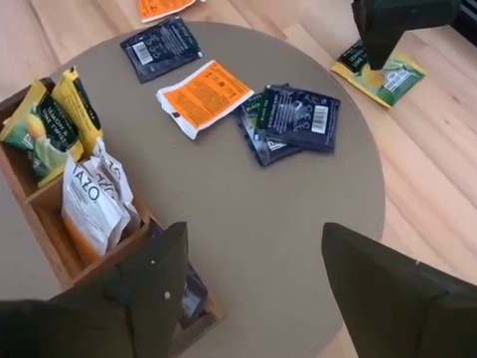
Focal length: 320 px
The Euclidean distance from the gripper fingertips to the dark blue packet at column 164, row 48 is 0.303 metres.
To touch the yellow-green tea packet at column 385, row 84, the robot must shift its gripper 0.145 metres to the right, 0.034 metres up and 0.237 metres forward.
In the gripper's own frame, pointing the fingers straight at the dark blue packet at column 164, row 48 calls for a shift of 0.081 metres to the left and 0.068 metres up.
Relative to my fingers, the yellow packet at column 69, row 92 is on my left.
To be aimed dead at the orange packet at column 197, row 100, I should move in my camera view up.
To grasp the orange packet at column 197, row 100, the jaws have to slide left.
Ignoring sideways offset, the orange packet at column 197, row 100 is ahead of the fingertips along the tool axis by 0.235 metres.
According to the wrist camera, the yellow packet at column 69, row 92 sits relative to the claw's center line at 0.032 metres up.
